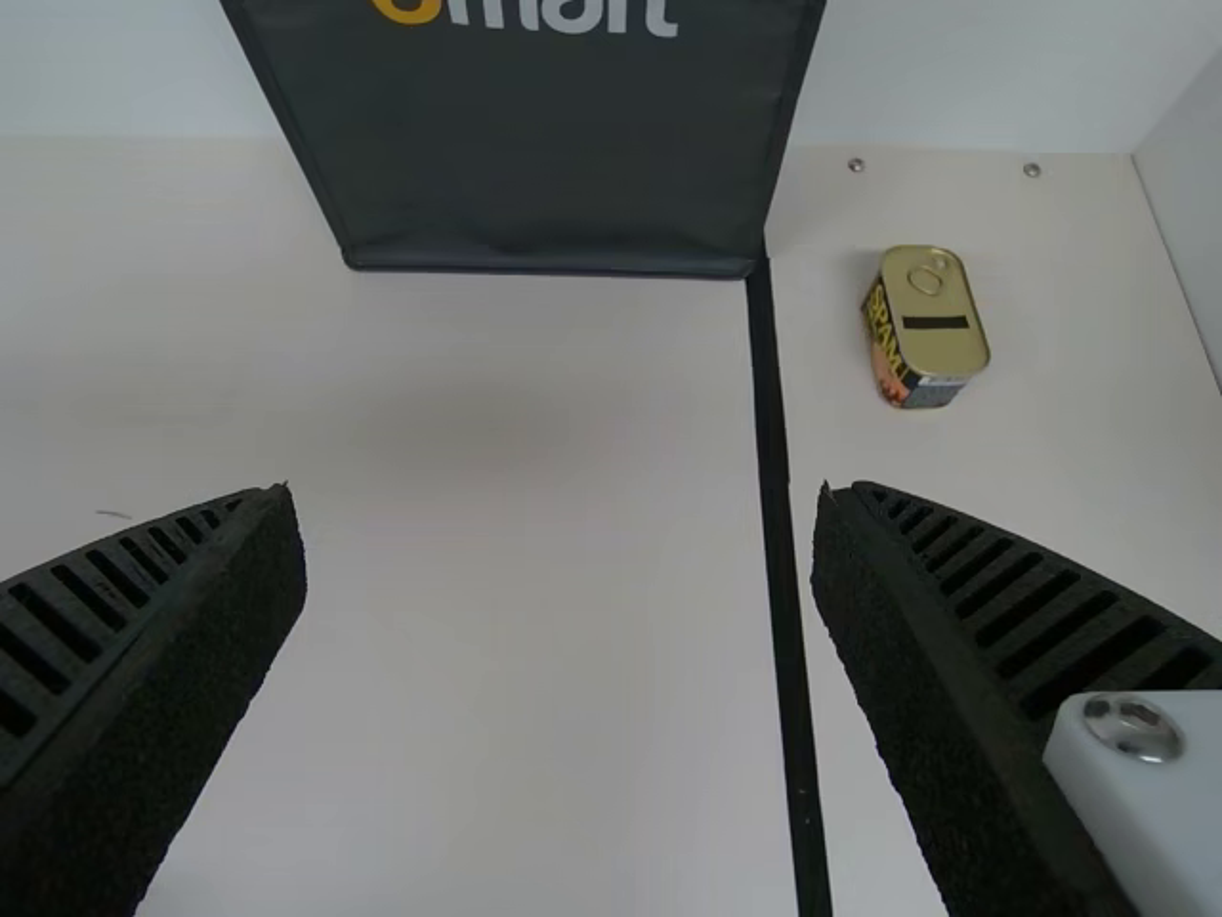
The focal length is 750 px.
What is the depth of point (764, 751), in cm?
40.7
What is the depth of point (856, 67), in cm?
54.3
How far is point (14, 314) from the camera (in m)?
0.511
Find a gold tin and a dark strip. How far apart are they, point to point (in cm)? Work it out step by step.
Gold tin: at (923, 319), depth ≈ 47.0 cm
Dark strip: at (760, 316), depth ≈ 52.7 cm
Difference in the image plane ≈ 9.2 cm
Depth difference = 52.7 - 47.0 = 5.7 cm
Distance = √(difference in the image plane² + depth difference²) = √(9.2² + 5.7²) = 10.8 cm
